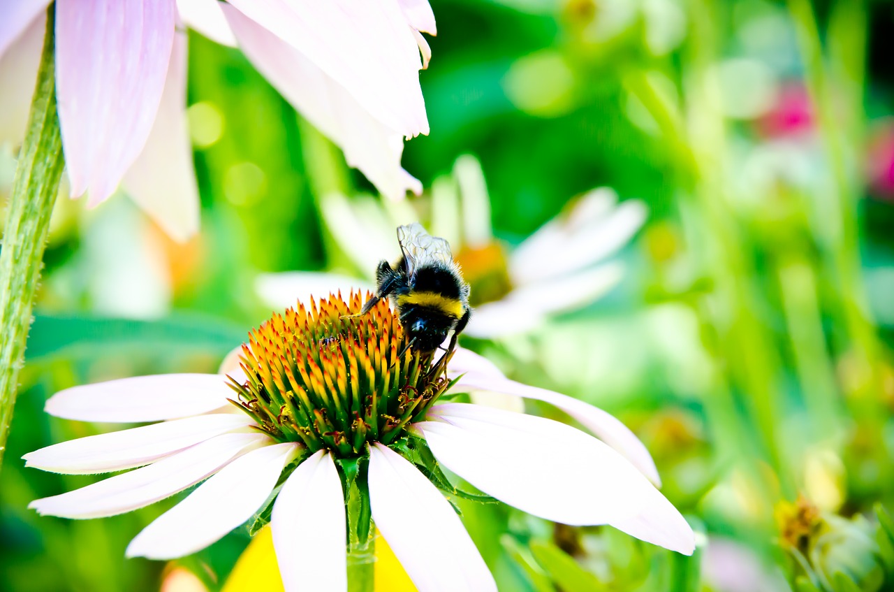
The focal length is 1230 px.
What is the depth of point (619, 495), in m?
0.126
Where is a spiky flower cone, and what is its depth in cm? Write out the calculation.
Location: (335, 377)
Edges: (233, 381), (448, 381)
Size in pixels = 448 - 233 = 215 px
Real size ~ 2.7 cm
Depth = focal length * real size / size in pixels = 1230 * 2.7 / 215 = 15.4 cm
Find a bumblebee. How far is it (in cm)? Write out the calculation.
Location: (424, 289)
Edges: (406, 226), (440, 344)
Size in pixels = sqrt((440 - 406)**2 + (344 - 226)**2) = 123 px
Real size ~ 1.7 cm
Depth = focal length * real size / size in pixels = 1230 * 1.7 / 123 = 17.0 cm
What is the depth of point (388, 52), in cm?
12.8
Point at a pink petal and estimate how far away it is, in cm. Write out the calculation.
Location: (552, 473)
Edges: (415, 425), (693, 535)
Size in pixels = sqrt((693 - 415)**2 + (535 - 425)**2) = 299 px
Real size ~ 3.2 cm
Depth = focal length * real size / size in pixels = 1230 * 3.2 / 299 = 13.2 cm
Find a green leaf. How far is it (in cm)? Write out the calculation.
Location: (128, 335)
Edges: (28, 339), (245, 332)
Size in pixels = sqrt((245 - 28)**2 + (339 - 332)**2) = 217 px
Real size ~ 3.0 cm
Depth = focal length * real size / size in pixels = 1230 * 3.0 / 217 = 17.0 cm
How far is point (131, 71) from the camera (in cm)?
13.2
